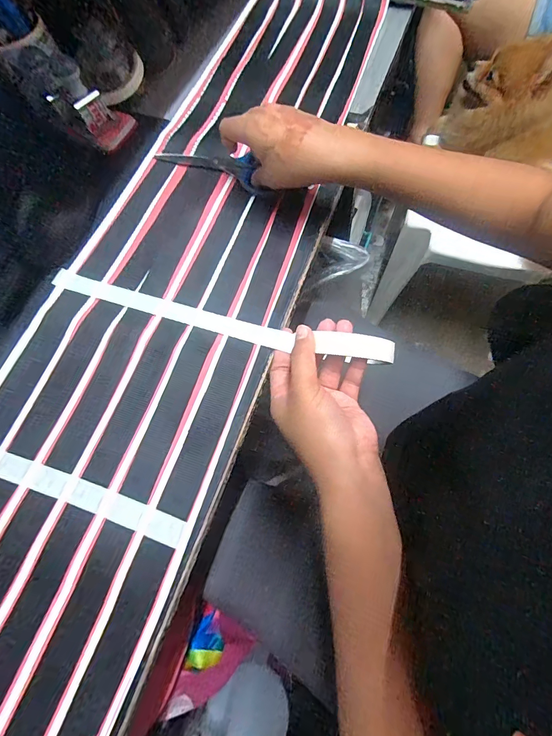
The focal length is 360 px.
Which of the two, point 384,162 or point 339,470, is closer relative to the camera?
point 339,470

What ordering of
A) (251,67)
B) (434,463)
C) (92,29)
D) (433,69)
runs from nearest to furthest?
(434,463), (92,29), (251,67), (433,69)

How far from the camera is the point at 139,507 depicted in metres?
0.306

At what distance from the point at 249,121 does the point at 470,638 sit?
0.465 meters

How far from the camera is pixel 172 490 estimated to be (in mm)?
312

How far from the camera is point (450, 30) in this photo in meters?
0.764

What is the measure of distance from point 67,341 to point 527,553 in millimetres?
450

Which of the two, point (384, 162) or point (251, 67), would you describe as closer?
point (384, 162)

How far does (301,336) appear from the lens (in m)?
0.292

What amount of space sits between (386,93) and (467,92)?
20.48 inches

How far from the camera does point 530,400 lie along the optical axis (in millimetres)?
324

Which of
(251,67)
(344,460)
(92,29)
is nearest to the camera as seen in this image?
(344,460)

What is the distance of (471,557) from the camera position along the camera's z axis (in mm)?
315

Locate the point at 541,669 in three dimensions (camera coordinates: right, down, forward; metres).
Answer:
(0.188, 0.208, 0.263)

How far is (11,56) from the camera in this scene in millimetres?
380

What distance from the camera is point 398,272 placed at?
0.820 metres

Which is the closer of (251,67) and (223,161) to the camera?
(223,161)

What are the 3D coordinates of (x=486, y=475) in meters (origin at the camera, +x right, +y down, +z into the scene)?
(0.199, 0.098, 0.334)

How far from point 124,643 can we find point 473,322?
767 millimetres

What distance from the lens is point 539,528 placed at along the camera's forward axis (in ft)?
1.001

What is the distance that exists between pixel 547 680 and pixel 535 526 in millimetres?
100

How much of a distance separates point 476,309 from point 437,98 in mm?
748

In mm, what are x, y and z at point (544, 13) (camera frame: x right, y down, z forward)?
(649, -858, 720)
